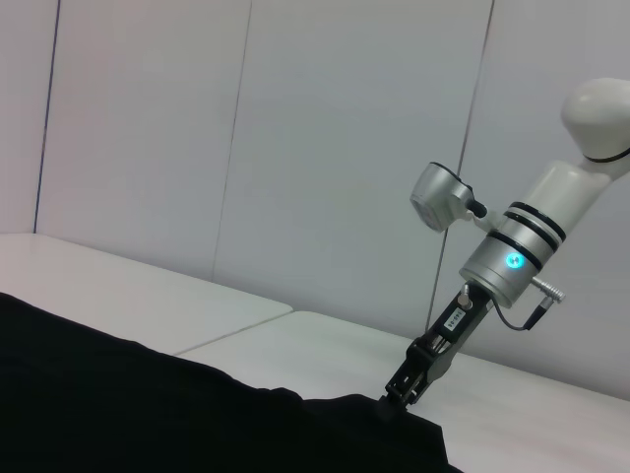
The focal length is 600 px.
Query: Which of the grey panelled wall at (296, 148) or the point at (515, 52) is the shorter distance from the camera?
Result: It's the point at (515, 52).
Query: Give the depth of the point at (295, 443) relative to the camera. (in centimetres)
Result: The camera is 49.0 centimetres from the point at (295, 443).
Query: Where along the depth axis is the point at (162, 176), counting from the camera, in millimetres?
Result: Maybe 1033 millimetres.
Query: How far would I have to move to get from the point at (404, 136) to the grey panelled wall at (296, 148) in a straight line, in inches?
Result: I get 6.7 inches.
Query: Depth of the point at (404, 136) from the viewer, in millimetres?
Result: 871 millimetres from the camera.
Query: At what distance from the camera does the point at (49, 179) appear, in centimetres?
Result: Roughly 110.8 centimetres from the viewpoint.
